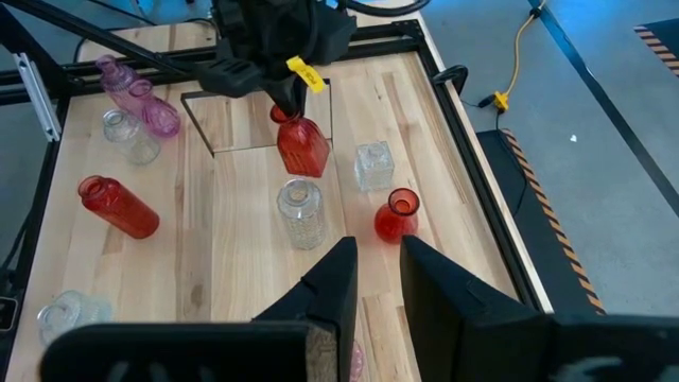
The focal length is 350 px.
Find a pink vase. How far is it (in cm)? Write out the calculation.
Location: (161, 120)
Edge pixels: (142, 120), (162, 101)
Apparent size = sqrt((162 - 142)^2 + (120 - 101)^2) = 28 px
Real size: about 4.7 cm
Depth = focal length * real size / apparent size = 350 * 4.7 / 28 = 58.8 cm
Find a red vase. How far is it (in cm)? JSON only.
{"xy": [397, 213], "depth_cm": 46.8}
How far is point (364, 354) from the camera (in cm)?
47.8
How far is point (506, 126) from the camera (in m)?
1.753
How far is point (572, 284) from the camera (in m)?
1.359
